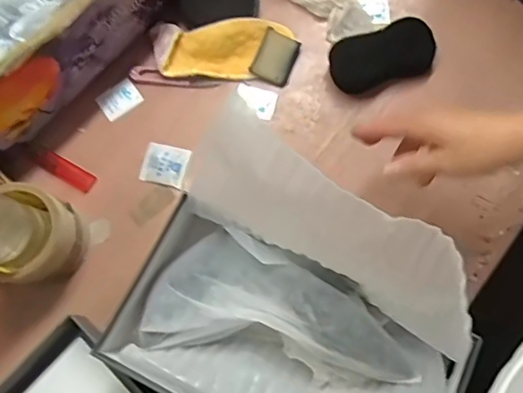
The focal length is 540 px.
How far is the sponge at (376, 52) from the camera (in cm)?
63.3
